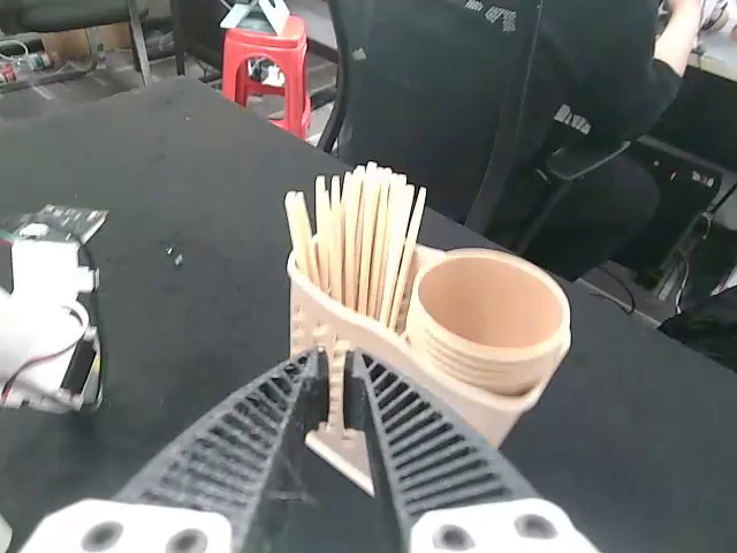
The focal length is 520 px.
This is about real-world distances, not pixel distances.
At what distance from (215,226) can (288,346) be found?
15.7cm

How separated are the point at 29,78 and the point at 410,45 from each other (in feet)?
5.92

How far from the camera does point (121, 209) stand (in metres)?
0.51

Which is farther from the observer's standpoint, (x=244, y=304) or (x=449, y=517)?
(x=244, y=304)

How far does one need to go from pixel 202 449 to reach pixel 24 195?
1.726 ft

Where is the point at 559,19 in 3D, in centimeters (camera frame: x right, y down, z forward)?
(22.4, -28.4, 59.8)

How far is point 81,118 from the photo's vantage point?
2.000 ft

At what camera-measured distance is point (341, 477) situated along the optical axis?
34.6cm

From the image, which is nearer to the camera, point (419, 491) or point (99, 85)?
point (419, 491)

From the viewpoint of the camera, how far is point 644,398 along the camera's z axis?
1.336 ft

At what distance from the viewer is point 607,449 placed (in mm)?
374

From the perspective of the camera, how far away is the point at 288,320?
1.426 feet

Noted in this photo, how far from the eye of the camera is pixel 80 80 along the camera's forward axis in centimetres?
193.6

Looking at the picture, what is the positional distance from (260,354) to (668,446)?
309mm

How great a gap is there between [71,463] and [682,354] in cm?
47.1

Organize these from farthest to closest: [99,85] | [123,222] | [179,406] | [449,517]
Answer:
[99,85] > [123,222] > [179,406] > [449,517]

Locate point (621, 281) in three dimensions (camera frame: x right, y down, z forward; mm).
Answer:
(752, 37, 1523)

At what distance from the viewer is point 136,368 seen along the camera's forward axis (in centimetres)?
38.9

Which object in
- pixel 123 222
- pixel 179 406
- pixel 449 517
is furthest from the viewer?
pixel 123 222

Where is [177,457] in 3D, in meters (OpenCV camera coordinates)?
(-0.031, 0.032, 0.088)

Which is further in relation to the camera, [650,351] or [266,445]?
[650,351]

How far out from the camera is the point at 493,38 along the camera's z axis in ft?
2.08

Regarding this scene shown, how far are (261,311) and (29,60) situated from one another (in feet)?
6.86
